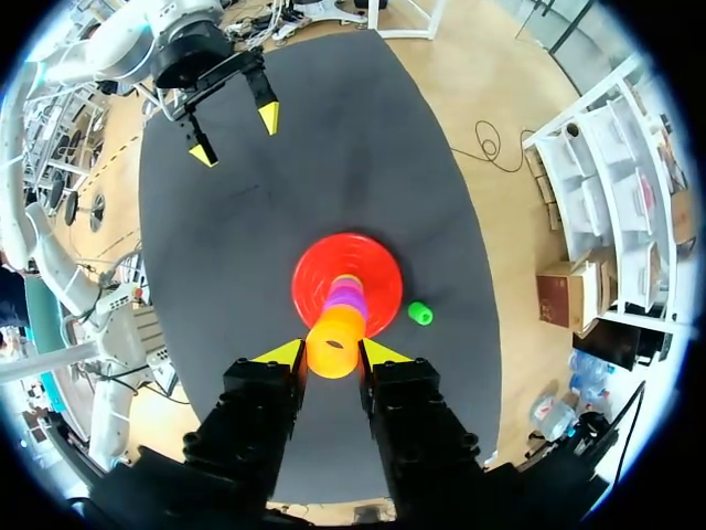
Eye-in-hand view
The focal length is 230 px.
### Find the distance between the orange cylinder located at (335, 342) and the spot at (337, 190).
300 mm.

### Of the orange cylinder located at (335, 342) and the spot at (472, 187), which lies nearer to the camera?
The orange cylinder located at (335, 342).

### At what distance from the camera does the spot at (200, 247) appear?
387 mm.

